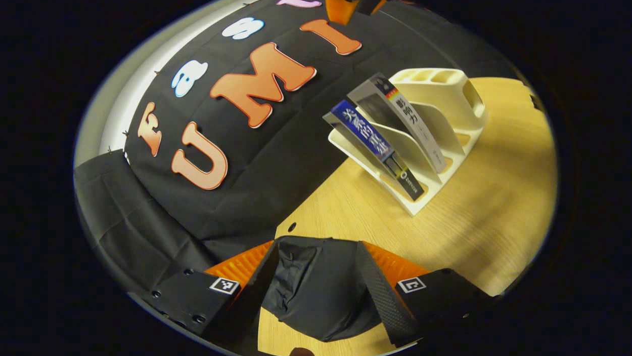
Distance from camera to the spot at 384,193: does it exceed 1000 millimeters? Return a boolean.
False
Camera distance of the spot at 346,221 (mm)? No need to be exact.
Roughly 439 millimeters from the viewpoint.
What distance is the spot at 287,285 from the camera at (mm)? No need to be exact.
About 315 millimeters.
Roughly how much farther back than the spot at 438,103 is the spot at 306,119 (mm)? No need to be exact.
It's 369 millimeters deeper.
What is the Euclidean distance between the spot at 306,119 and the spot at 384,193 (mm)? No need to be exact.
They're about 458 millimeters apart.
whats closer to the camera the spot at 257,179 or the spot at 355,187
The spot at 355,187 is the nearer one.
